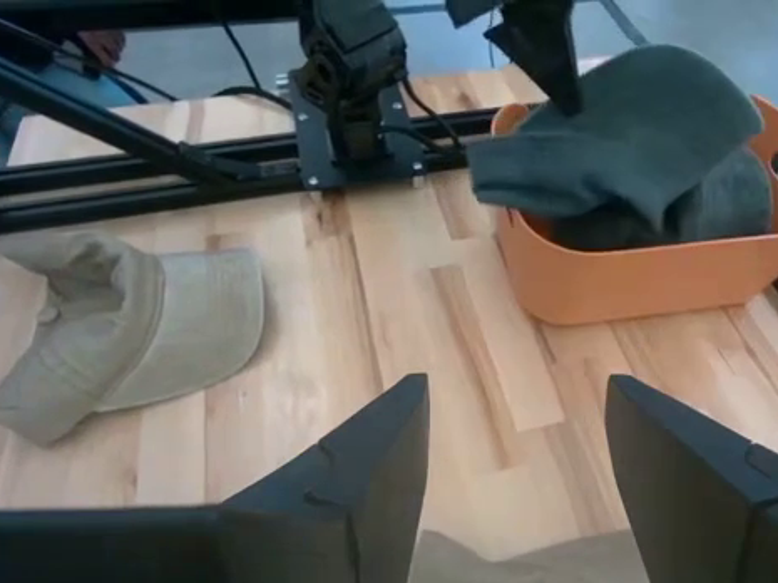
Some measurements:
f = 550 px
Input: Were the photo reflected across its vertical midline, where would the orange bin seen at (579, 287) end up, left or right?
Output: Left.
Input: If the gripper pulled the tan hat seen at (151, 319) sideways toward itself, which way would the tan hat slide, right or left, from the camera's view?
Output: Right.
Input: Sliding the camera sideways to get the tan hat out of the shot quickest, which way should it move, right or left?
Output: Right.
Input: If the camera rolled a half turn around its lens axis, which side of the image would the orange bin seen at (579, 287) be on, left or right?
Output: Left.
